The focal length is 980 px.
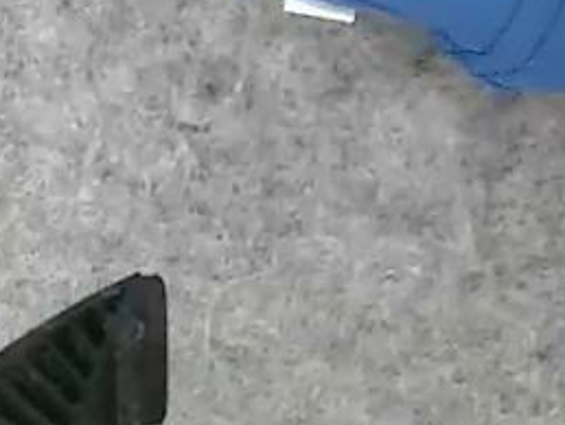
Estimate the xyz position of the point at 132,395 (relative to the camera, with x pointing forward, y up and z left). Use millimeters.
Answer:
(121, -22, 18)

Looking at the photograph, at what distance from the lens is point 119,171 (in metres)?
0.208

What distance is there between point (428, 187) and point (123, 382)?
111 millimetres

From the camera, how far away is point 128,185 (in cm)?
20.9

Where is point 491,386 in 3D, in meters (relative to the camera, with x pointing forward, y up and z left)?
(0.233, -0.040, -0.048)

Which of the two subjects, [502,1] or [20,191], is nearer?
[502,1]

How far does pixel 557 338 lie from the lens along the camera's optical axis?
0.230 meters

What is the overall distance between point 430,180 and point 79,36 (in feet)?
0.264

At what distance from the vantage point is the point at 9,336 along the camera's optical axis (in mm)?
219

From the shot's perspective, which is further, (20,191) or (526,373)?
(526,373)

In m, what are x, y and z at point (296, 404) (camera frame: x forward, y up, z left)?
(0.230, -0.044, -0.003)

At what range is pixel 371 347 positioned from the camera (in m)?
0.227

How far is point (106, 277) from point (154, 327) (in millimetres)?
95

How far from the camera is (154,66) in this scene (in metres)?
0.201

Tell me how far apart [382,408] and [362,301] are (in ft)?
0.090

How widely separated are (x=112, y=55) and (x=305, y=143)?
0.146 feet

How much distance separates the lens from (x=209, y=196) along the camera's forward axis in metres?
0.212

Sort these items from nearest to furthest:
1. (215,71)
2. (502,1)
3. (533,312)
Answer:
(502,1) → (215,71) → (533,312)

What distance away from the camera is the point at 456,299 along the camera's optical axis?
0.225 m

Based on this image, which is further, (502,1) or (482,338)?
(482,338)

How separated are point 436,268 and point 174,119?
0.220 ft

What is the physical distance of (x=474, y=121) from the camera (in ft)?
0.692

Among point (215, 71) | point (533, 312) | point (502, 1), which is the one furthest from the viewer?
point (533, 312)
